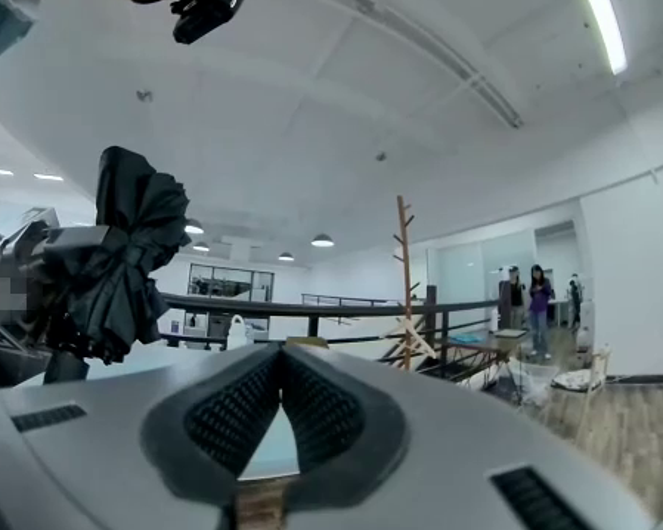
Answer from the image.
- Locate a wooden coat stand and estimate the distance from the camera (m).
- (406, 265), 1.4 m
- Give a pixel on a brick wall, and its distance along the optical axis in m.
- I can't see the brick wall here.
